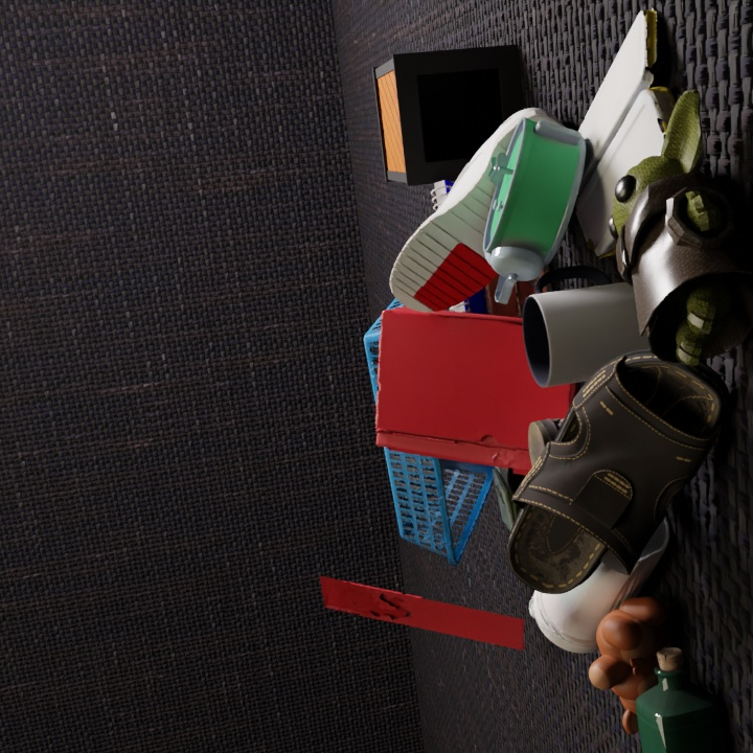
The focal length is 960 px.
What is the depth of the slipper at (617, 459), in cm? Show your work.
Edge pixels: (685, 364), (533, 590)
True size across the line of sight ≈ 20.9 cm
Size in pixels = √((685 − 533)² + (590 − 364)²) = 272 px
Distance = focal length × true size / size in pixels = 960 × 20.9 / 272 = 73.8 cm
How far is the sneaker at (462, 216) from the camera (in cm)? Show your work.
Edge pixels: (555, 120), (410, 308)
True size across the line of sight ≈ 24.1 cm
Size in pixels = √((555 − 410)² + (308 − 120)²) = 237 px
Distance = focal length × true size / size in pixels = 960 × 24.1 / 237 = 97.6 cm
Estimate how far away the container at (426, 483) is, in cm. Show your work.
Edge pixels: (381, 317), (425, 549)
True size across the line of sight ≈ 32.4 cm
Size in pixels = √((425 − 381)² + (549 − 317)²) = 236 px
Distance = focal length × true size / size in pixels = 960 × 32.4 / 236 = 131.8 cm
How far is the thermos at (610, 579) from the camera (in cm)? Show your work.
Edge pixels: (529, 611), (669, 534)
True size across the line of sight ≈ 15.3 cm
Size in pixels = √((669 − 529)² + (611 − 534)²) = 160 px
Distance = focal length × true size / size in pixels = 960 × 15.3 / 160 = 91.8 cm
